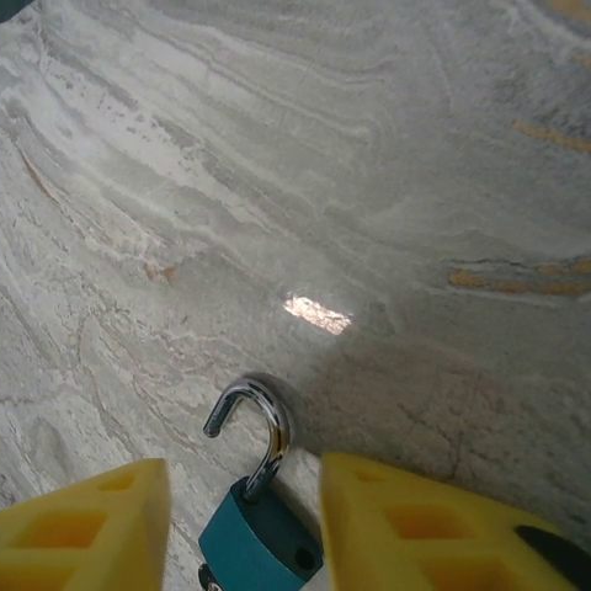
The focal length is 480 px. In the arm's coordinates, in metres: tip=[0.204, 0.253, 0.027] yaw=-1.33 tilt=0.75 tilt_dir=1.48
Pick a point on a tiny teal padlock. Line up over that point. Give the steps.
Tiny teal padlock: pixel (260, 541)
Spot straight below the gripper: (277, 455)
Gap right in the picture ≈ 0.001 m
Gap up in the picture ≈ -0.017 m
Picture right, in the arm's axes = (cos(yaw), sin(yaw)) = (cos(-1.33), sin(-1.33)) = (0.238, -0.971)
Picture up, in the arm's axes = (-sin(yaw), cos(yaw)) = (0.971, 0.238)
Move = gap right × picture right + gap up × picture up = 0.001 × (0.238, -0.971) + (-0.017) × (0.971, 0.238) = (-0.016, -0.005) m
Goal = tip + move = (0.204, 0.253) + (-0.016, -0.005) = (0.188, 0.248) m
Distance to move = √((-0.016)² + (-0.005)²) = 0.017 m
Lined up before the move (within 0.02 m)? 0.017 < 0.02, so yes
